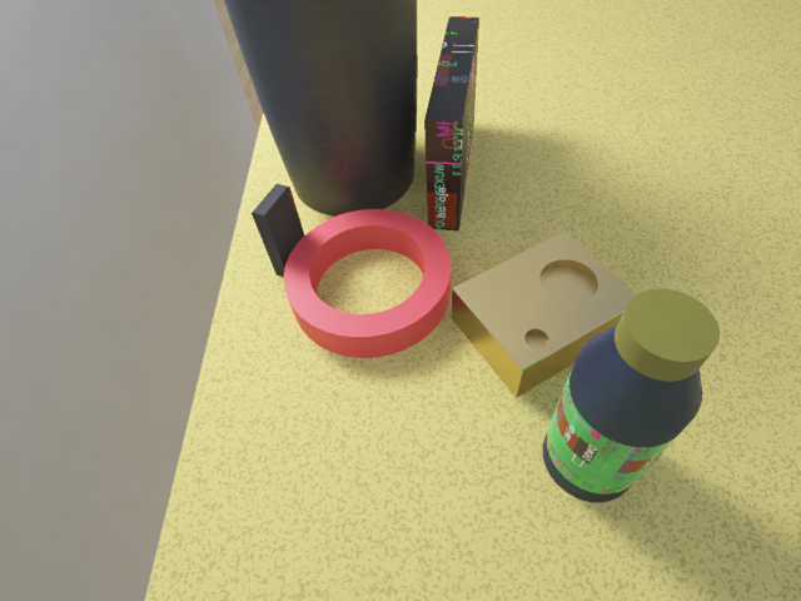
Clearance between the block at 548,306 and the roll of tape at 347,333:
5 mm
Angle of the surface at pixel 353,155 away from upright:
3 degrees
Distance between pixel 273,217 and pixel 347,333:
89 mm
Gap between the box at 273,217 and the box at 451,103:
89 mm
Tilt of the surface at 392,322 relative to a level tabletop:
0 degrees
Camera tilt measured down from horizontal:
53 degrees
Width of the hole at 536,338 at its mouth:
13 mm
